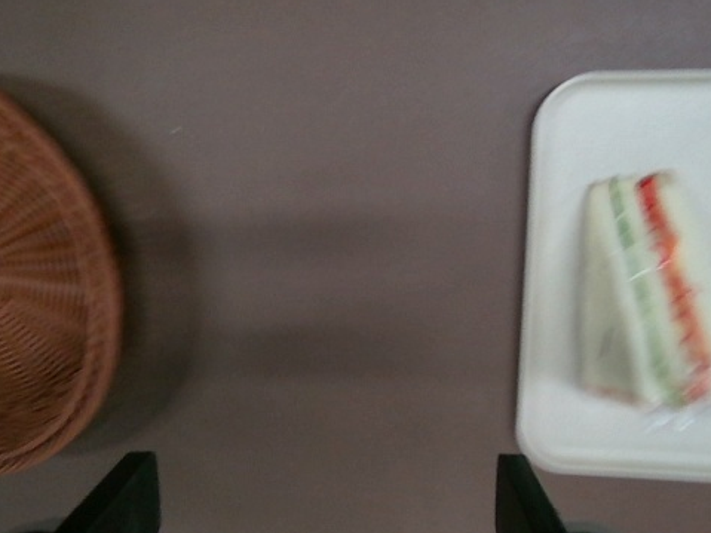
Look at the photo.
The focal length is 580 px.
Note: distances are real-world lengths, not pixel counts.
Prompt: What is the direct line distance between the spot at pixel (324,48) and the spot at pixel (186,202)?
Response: 5.6 in

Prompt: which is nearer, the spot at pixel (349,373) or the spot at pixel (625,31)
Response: the spot at pixel (625,31)

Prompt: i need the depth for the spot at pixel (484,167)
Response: 14.5 in

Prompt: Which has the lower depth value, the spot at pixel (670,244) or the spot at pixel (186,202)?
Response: the spot at pixel (670,244)

